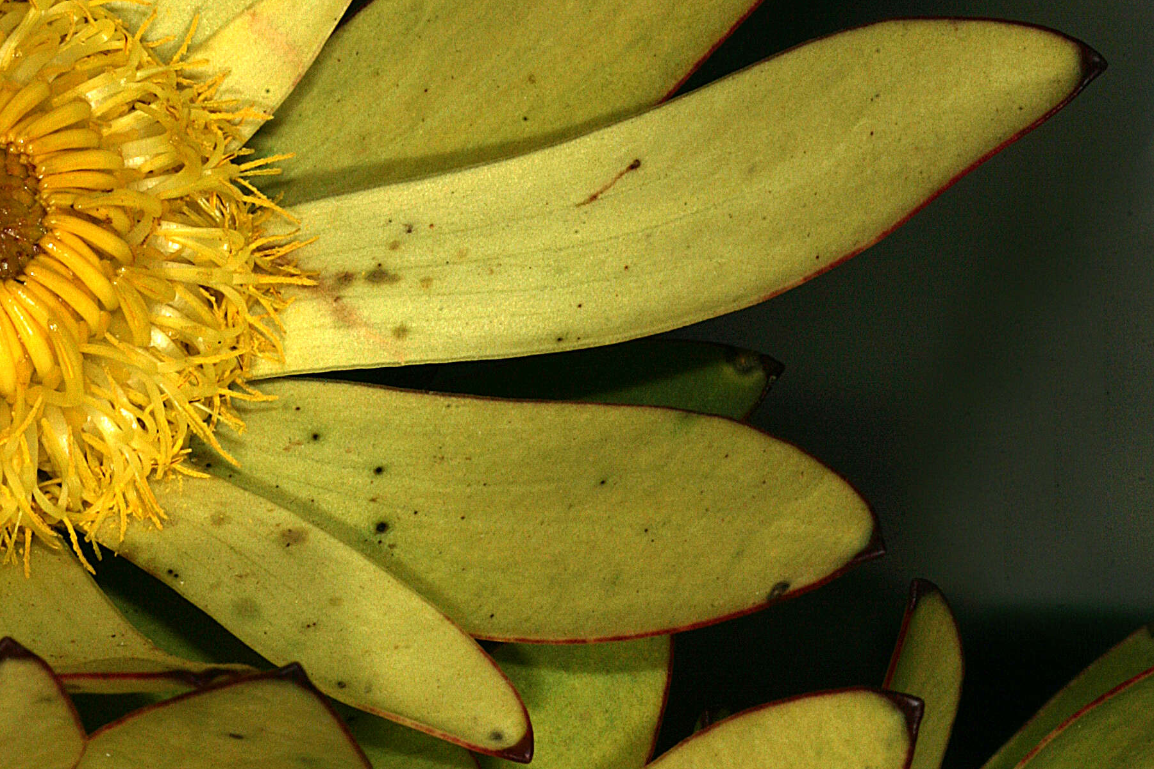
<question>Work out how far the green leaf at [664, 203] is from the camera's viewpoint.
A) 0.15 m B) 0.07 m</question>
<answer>A)</answer>
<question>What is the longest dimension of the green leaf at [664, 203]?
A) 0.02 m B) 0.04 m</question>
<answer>B)</answer>
